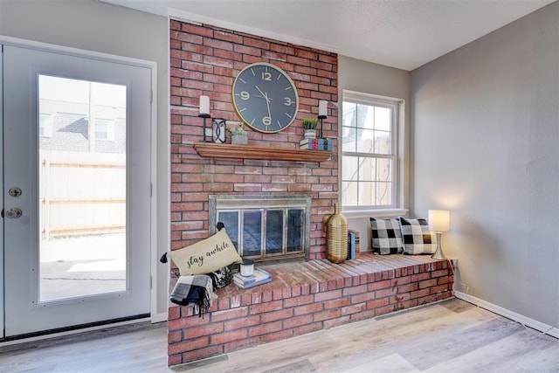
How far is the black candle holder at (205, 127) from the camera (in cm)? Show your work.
Opposite edges: (205, 113), (203, 141)
Real span ≈ 23.1 cm
Span in the image = √((205 − 203)² + (141 − 113)²) = 28 px
Focal length ≈ 280 px
Depth = focal length × real span ÷ span in the image = 280 × 23.1 ÷ 28 = 231.0 cm
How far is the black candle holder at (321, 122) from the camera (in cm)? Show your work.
Opposite edges: (322, 114), (322, 138)
Real span ≈ 23.6 cm
Span in the image = 138 − 114 = 24 px
Depth = focal length × real span ÷ span in the image = 280 × 23.6 ÷ 24 = 275.3 cm
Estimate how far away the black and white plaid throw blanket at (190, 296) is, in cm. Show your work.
Opposite edges: (177, 280), (215, 299)
Real span ≈ 27.1 cm
Span in the image = √((215 − 177)² + (299 − 280)²) = 42 px
Depth = focal length × real span ÷ span in the image = 280 × 27.1 ÷ 42 = 180.7 cm
